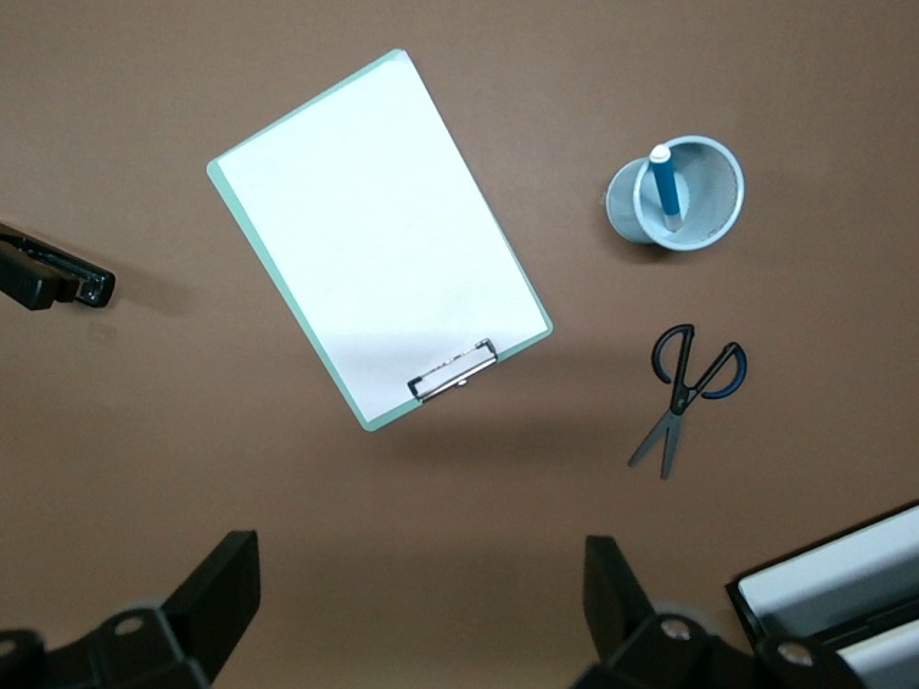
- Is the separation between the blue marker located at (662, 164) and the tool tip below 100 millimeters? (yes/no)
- No.
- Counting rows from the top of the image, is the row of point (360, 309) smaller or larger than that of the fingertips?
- Smaller.
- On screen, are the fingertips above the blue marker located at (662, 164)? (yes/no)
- No.
